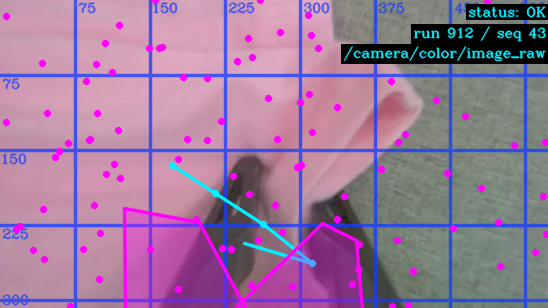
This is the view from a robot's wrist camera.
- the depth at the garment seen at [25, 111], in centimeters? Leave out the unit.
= 9.4
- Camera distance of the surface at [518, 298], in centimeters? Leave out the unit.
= 9.3
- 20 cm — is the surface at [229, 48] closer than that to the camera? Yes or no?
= Yes
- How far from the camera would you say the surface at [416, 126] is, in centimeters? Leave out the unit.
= 9.3
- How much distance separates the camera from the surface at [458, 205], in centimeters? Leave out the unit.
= 9.3
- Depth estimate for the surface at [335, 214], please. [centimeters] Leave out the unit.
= 8.3
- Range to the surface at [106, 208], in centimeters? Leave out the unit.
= 9.7
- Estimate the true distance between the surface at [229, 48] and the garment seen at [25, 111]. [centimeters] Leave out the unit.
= 5.3
